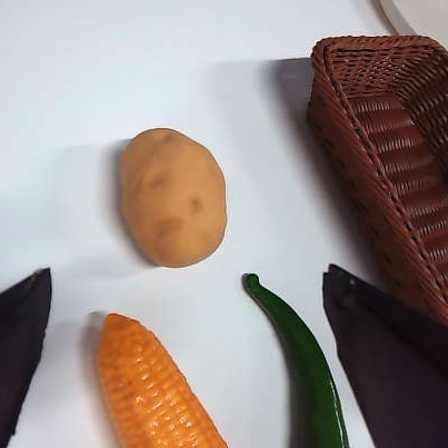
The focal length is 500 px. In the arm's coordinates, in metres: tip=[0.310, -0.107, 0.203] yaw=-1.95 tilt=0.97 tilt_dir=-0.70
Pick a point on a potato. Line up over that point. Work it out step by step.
Potato: at (171, 198)
Spot straight below the gripper: (49, 392)
Error right in the image ~ 0.043 m
Error up in the image ~ 0.097 m
Image right, in the arm's axes = (cos(yaw), sin(yaw)) = (cos(-1.95), sin(-1.95)) = (-0.370, -0.929)
Image up, in the arm's axes = (-sin(yaw), cos(yaw)) = (0.929, -0.370)
Move = error right * image right + error up * image up = 0.043 * (-0.370, -0.929) + 0.097 * (0.929, -0.370) = (0.074, -0.076) m
Goal = tip + move = (0.310, -0.107) + (0.074, -0.076) = (0.384, -0.183) m
Distance to move = sqrt(0.074**2 + (-0.076)**2) = 0.106 m
Lined up already (within 0.02 m)? 0.106 >= 0.02, so no
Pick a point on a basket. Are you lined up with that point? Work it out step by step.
Basket: at (414, 182)
Spot straight below the gripper: (49, 392)
Error right in the image ~ 0.298 m
Error up in the image ~ 0.191 m
Image right, in the arm's axes = (cos(yaw), sin(yaw)) = (cos(-1.95), sin(-1.95)) = (-0.370, -0.929)
Image up, in the arm's axes = (-sin(yaw), cos(yaw)) = (0.929, -0.370)
Move = error right * image right + error up * image up = 0.298 * (-0.370, -0.929) + 0.191 * (0.929, -0.370) = (0.067, -0.348) m
Goal = tip + move = (0.310, -0.107) + (0.067, -0.348) = (0.377, -0.455) m
Distance to move = sqrt(0.067**2 + (-0.348)**2) = 0.354 m
Lined up (within 0.02 m)? 0.354 >= 0.02, so no
